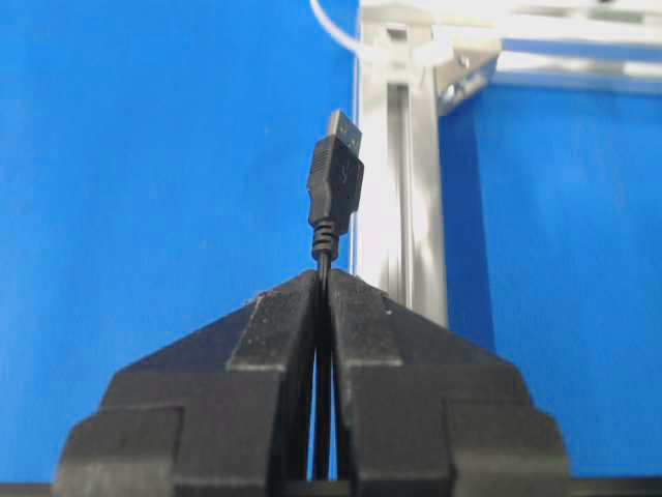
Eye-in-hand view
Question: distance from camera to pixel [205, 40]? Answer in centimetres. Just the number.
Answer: 30.0

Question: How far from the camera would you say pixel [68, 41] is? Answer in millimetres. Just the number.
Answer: 296

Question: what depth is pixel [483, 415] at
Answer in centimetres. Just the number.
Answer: 8.0

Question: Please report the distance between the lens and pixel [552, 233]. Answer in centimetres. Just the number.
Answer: 25.7

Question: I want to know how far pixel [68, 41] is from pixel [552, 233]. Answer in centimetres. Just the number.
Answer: 22.1

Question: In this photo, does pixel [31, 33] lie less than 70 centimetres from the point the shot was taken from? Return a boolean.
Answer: True

